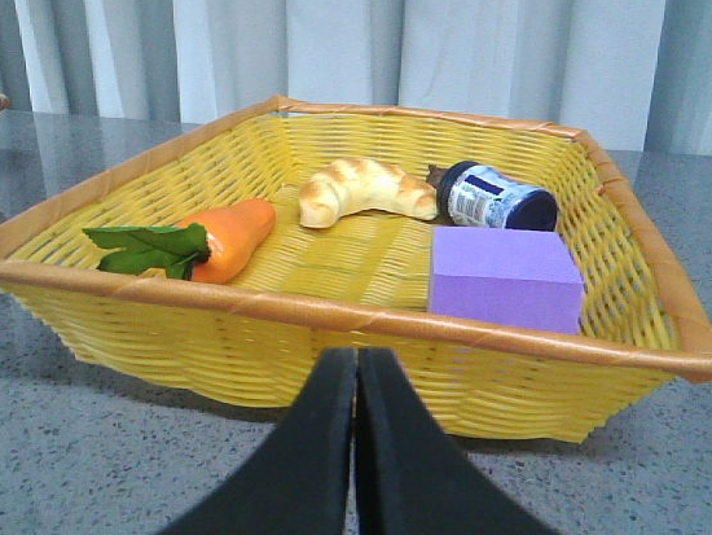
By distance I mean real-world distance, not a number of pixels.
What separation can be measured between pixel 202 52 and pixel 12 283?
1.823 feet

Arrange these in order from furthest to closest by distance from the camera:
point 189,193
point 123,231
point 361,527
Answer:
point 189,193, point 123,231, point 361,527

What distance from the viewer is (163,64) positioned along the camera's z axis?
771mm

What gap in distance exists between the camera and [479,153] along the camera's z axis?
1.818ft

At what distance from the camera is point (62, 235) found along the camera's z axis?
0.973 feet

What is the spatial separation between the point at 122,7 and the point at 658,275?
690mm

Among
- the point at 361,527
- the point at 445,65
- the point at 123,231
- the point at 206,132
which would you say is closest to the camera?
the point at 361,527

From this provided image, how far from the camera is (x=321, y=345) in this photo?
234 millimetres

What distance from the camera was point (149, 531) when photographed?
235 millimetres

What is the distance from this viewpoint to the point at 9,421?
11.14 inches

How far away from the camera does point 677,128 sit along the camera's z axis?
0.719 metres

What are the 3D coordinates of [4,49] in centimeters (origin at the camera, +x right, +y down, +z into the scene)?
(-43.8, -27.1, 79.1)

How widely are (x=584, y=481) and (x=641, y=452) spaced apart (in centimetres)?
3.5

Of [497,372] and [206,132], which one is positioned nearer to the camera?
[497,372]

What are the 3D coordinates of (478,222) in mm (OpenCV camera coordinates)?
(85, -31, 439)

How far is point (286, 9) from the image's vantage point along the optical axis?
711 millimetres

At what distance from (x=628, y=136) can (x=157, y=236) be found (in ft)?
1.912

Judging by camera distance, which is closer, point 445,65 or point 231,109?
point 445,65

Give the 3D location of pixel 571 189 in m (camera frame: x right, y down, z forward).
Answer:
(0.157, -0.057, 0.465)

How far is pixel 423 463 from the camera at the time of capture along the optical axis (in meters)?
0.077

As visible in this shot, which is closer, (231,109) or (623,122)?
(623,122)

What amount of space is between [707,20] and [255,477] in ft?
2.471

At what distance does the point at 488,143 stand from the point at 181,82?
0.401 metres
